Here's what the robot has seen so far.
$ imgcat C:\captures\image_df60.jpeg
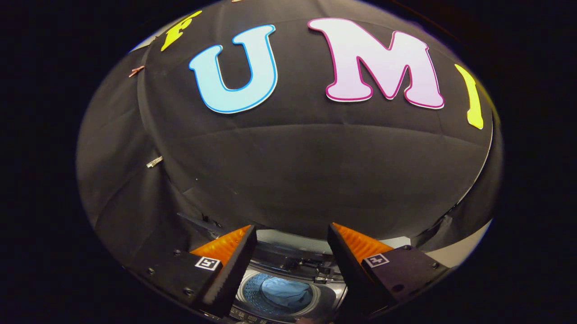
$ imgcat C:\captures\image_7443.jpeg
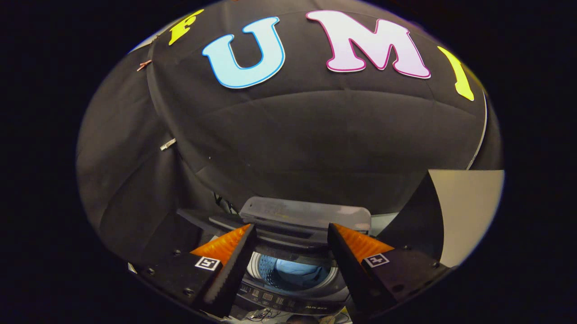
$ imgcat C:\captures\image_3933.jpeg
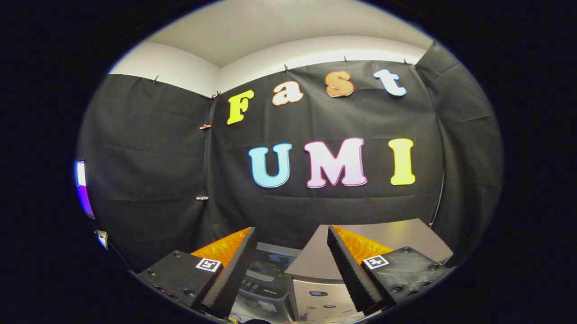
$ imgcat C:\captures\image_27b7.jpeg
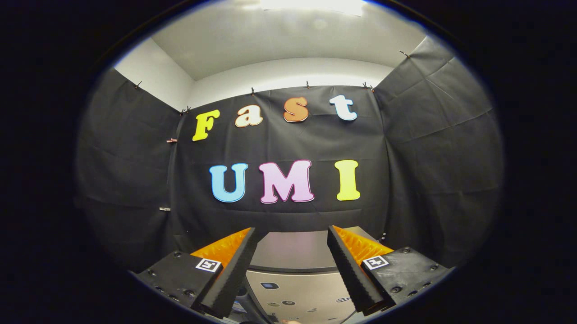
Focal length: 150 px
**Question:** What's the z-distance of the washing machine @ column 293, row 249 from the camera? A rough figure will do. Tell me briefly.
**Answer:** Roughly 15 in from the viewpoint.

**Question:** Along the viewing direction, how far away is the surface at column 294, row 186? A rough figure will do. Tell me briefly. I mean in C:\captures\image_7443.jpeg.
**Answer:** Approximately 30 in.

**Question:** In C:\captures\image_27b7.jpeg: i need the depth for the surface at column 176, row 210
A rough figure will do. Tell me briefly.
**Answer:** Approximately 38 in.

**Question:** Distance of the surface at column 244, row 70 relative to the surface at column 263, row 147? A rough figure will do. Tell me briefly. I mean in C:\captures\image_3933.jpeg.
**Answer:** Close to 48 in.

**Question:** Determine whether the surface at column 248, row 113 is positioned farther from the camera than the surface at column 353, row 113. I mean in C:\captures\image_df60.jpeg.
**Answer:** Yep.

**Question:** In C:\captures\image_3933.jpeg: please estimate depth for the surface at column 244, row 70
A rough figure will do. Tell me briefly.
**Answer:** 50 in or so.

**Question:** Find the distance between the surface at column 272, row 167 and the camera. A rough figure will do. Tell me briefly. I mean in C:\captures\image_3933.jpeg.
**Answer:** Estimated at 39 in.

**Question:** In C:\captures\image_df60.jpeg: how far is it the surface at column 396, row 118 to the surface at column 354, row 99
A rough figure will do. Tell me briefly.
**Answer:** Close to 5 in.

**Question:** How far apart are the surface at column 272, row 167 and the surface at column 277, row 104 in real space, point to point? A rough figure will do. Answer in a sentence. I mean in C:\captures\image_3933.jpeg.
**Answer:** The distance is about 21 in.

